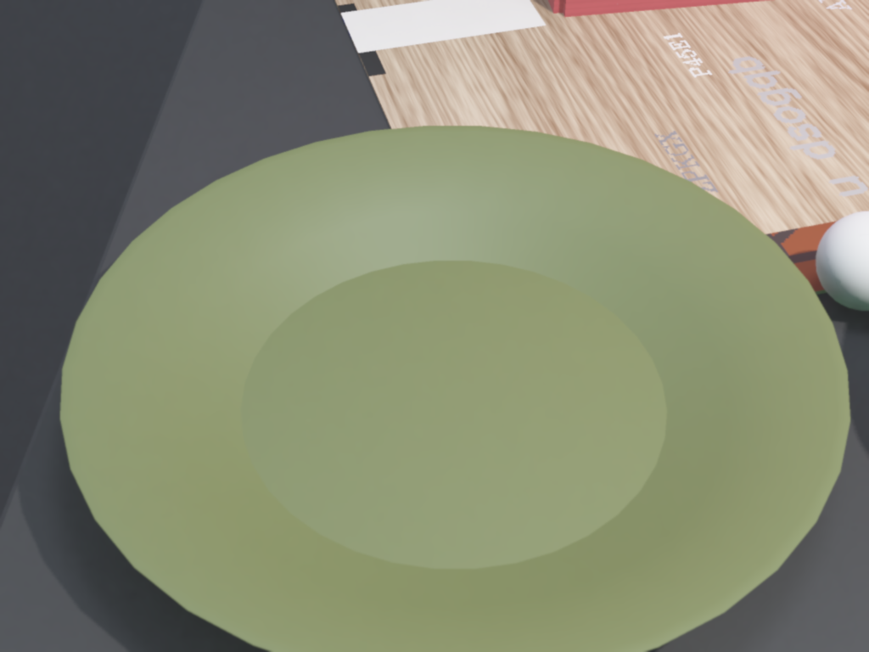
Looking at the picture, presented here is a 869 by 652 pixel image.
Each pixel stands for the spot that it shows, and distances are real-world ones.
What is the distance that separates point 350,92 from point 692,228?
14.1cm

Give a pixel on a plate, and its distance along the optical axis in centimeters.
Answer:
(455, 398), 34.0 centimeters

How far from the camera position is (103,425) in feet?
1.026

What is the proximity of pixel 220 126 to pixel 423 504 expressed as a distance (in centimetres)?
17.7

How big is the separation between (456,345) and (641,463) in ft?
0.198

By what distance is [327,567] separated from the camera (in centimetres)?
29.6

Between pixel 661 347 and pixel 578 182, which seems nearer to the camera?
pixel 661 347

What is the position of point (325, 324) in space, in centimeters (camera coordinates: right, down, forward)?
(-2.9, 0.0, 36.0)

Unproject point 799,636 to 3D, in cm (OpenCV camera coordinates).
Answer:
(8.0, 6.8, 29.4)

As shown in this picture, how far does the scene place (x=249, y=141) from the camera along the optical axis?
431mm

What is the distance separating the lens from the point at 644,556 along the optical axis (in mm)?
295

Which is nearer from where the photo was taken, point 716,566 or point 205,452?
point 716,566

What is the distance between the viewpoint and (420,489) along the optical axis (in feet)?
1.042

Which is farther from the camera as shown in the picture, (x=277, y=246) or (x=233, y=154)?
(x=233, y=154)

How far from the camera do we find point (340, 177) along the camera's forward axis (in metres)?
0.386

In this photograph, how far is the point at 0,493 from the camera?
1.466 m

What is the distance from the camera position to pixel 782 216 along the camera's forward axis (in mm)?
400

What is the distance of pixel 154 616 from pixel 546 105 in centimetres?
22.4
